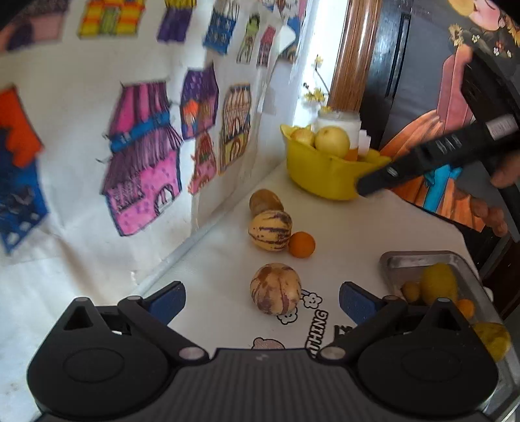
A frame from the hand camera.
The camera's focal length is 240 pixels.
Quick check: width of the small orange at (302,245) in m? No need to be exact. Digits only.
=> 0.03
Quick check: width of the small brown round fruit at (275,286) in m? No need to be exact. Digits only.
=> 0.05
Quick check: width of the striped fruit at (269,229) in m? No need to be exact. Digits only.
=> 0.05
Work out how far the striped fruit at (269,229) is from the small brown round fruit at (275,286). Measure in m. No need to be exact. Digits only.
=> 0.08
Need depth of the small brown round fruit at (275,286) from the camera. Measure in m. No need to be exact. Digits only.
=> 0.20
